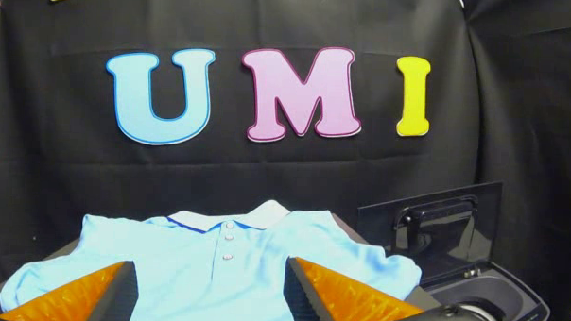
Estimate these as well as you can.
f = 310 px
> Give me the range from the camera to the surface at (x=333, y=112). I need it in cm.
About 93.6 centimetres.
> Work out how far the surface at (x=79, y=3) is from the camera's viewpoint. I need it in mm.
The depth is 695 millimetres.
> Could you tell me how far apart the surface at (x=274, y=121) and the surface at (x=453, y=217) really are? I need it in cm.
That's roughly 57.8 centimetres.
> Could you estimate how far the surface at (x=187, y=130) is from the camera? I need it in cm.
Approximately 84.0 centimetres.
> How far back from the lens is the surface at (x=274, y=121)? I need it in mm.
Its depth is about 899 millimetres.
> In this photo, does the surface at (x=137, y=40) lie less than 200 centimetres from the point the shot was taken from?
yes
